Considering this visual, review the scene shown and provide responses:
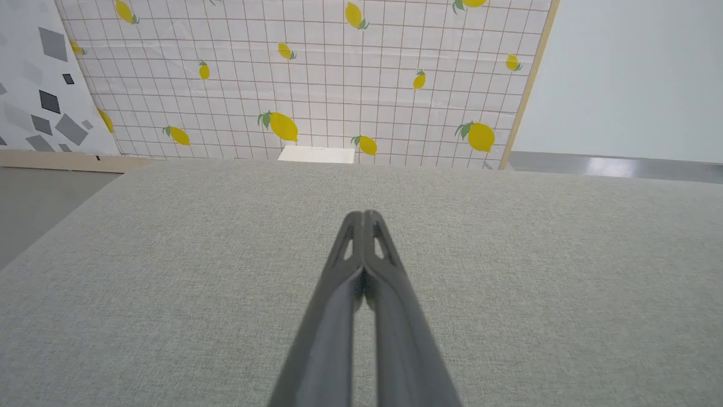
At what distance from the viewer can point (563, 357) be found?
0.202 m

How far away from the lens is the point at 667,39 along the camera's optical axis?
885 millimetres

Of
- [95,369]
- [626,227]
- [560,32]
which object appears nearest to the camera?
[95,369]

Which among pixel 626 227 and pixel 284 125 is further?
pixel 284 125

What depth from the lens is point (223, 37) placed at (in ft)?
2.481

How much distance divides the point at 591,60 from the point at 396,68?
649 millimetres

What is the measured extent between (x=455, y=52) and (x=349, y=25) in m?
0.276

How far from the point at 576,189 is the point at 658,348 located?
0.731 ft

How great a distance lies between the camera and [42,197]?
926 millimetres

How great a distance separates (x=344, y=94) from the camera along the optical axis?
2.750 ft

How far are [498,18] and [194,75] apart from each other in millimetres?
810

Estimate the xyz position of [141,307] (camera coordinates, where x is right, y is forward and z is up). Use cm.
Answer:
(-16.9, 22.2, -8.0)

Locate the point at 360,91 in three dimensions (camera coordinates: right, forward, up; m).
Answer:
(-0.003, 0.833, 0.312)

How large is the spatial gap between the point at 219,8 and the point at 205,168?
1.804 feet

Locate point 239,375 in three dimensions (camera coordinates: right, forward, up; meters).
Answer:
(-0.077, 0.186, -0.108)

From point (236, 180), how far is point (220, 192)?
0.030 metres

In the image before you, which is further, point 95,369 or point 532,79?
point 532,79

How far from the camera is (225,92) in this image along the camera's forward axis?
2.770 ft

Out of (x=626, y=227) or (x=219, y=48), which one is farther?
(x=219, y=48)

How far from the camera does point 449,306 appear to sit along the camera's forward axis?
23.0cm

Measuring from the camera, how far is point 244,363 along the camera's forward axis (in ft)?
0.630

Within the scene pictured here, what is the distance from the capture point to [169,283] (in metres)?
0.241

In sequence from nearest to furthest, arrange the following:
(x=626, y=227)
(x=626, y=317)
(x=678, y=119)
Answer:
(x=626, y=317) < (x=626, y=227) < (x=678, y=119)
